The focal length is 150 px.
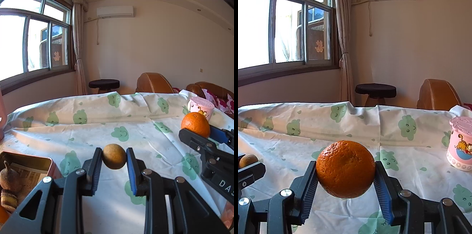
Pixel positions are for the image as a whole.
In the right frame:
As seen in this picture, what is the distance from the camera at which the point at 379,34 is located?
2.144 m

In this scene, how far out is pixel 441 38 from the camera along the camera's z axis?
5.696 ft

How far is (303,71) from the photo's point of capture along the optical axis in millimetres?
1622

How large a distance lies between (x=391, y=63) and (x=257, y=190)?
94.76 inches

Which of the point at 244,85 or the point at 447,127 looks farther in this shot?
the point at 244,85

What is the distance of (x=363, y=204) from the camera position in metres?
0.171

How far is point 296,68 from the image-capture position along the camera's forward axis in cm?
154.1

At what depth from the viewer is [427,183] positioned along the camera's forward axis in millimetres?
203

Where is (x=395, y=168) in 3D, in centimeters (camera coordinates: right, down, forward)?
(7.4, 9.1, 24.2)

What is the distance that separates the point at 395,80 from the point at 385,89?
0.497 m

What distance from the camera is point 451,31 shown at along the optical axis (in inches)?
63.70

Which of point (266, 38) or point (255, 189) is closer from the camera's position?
point (255, 189)

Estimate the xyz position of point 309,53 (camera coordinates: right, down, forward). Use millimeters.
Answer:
(-608, -870, 1801)

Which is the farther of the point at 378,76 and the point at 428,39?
the point at 378,76

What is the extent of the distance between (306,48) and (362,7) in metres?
1.362

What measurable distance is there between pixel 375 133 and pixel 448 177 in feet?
0.608

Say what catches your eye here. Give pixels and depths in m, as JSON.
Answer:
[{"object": "pink lidded cup", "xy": [467, 145], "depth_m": 0.206}, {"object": "table", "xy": [391, 129], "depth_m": 0.329}]

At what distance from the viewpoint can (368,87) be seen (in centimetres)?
201.9
